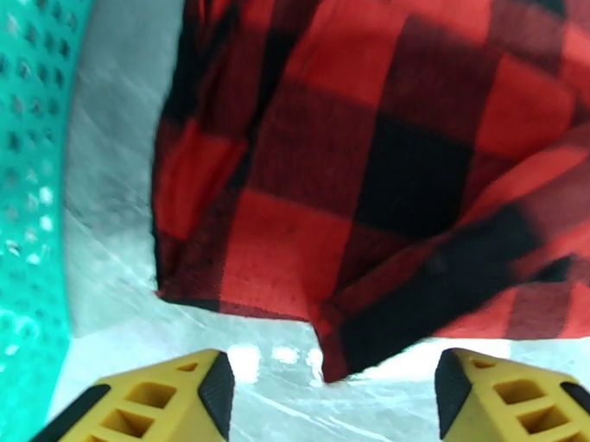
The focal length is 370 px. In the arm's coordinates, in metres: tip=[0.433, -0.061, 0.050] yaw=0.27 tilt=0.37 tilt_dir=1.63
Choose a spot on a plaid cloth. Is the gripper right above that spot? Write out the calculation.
Plaid cloth: at (423, 129)
Going straight down, the gripper lands at: (334, 309)
Gap right in the picture ~ 0.029 m
Gap up in the picture ~ 0.065 m
Picture right, in the arm's axes = (cos(yaw), sin(yaw)) = (cos(0.27), sin(0.27)) = (0.964, 0.267)
Picture up, in the arm's axes = (-sin(yaw), cos(yaw)) = (-0.267, 0.964)
Move = gap right * picture right + gap up * picture up = 0.029 * (0.964, 0.267) + 0.065 * (-0.267, 0.964) = (0.011, 0.070) m
Target = tip + move = (0.433, -0.061) + (0.011, 0.070) = (0.444, 0.009) m
Distance to move = sqrt(0.011**2 + 0.070**2) = 0.071 m
Lined up (within 0.02 m)? 0.071 >= 0.02, so no
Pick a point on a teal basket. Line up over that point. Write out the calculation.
Teal basket: at (34, 118)
Going straight down, the gripper lands at: (334, 309)
Gap right in the picture ~ -0.103 m
Gap up in the picture ~ 0.070 m
Picture right, in the arm's axes = (cos(yaw), sin(yaw)) = (cos(0.27), sin(0.27)) = (0.964, 0.267)
Picture up, in the arm's axes = (-sin(yaw), cos(yaw)) = (-0.267, 0.964)
Move = gap right * picture right + gap up * picture up = -0.103 * (0.964, 0.267) + 0.070 * (-0.267, 0.964) = (-0.118, 0.040) m
Target = tip + move = (0.433, -0.061) + (-0.118, 0.040) = (0.315, -0.021) m
Distance to move = sqrt((-0.118)**2 + 0.040**2) = 0.125 m
Lined up before the move (within 0.02 m)? 0.125 >= 0.02, so no
